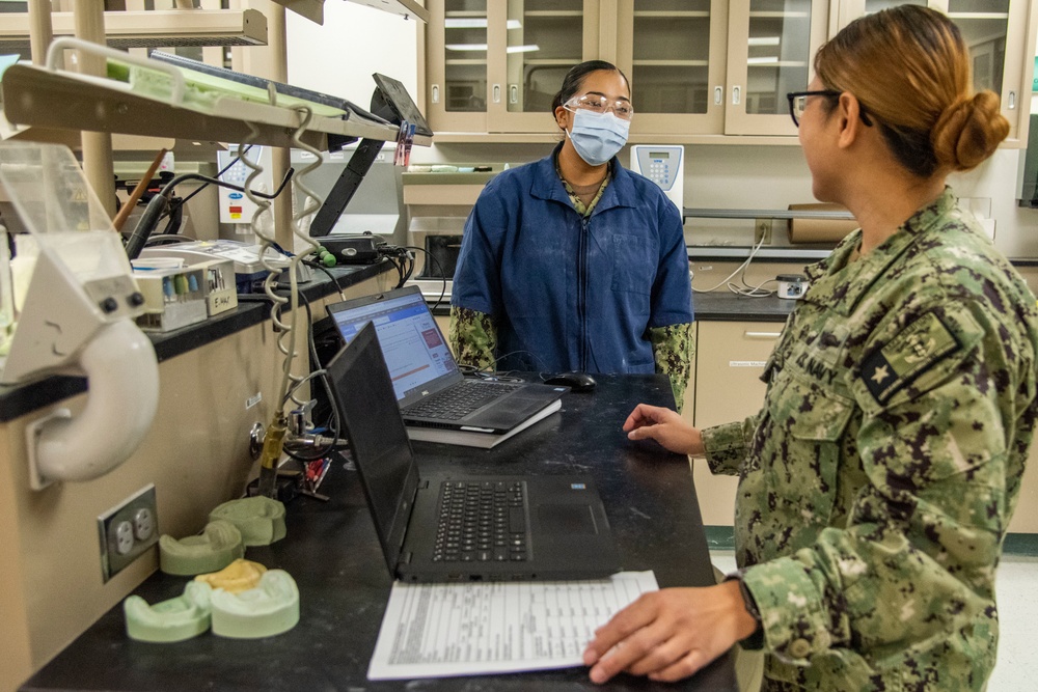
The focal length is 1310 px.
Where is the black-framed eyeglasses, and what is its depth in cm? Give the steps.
Pixel: (802, 104)
Edges: (786, 99), (864, 109)
Size in pixels = √((864 - 786)² + (109 - 99)²) = 79 px
Physical size ≈ 8.8 cm
Distance = focal length × physical size / size in pixels = 1310 × 8.8 / 79 = 145.9 cm
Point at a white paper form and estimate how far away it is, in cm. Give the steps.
Pixel: (496, 626)
Edges: (376, 644), (656, 588)
Size in pixels = √((656 - 376)² + (644 - 588)²) = 286 px
Physical size ≈ 26.8 cm
Distance = focal length × physical size / size in pixels = 1310 × 26.8 / 286 = 122.8 cm
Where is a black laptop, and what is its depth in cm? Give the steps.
Pixel: (456, 499)
Edges: (327, 368), (597, 578)
Size in pixels = √((597 - 327)² + (578 - 368)²) = 342 px
Physical size ≈ 36.1 cm
Distance = focal length × physical size / size in pixels = 1310 × 36.1 / 342 = 138.3 cm
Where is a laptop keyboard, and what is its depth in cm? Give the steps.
Pixel: (460, 399)
Edges: (407, 414), (520, 384)
Size in pixels = √((520 - 407)² + (414 - 384)²) = 117 px
Physical size ≈ 16.6 cm
Distance = focal length × physical size / size in pixels = 1310 × 16.6 / 117 = 185.9 cm
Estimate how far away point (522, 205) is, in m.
2.286
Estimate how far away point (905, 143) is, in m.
1.328
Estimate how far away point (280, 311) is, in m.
1.623
